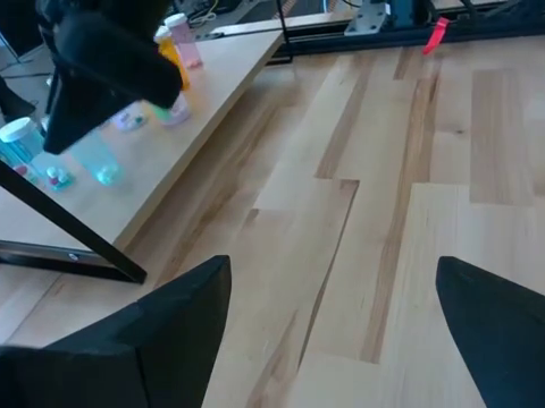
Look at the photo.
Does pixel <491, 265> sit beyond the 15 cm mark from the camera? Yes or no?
Yes.
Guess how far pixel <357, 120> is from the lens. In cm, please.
38.1 cm or so.
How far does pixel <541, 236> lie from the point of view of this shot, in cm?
Roughly 22.5 cm.
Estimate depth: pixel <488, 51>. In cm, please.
Maybe 41.4 cm.
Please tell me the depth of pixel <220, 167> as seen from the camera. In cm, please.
Approximately 38.6 cm.
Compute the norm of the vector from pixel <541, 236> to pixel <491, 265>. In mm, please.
It's about 41 mm.
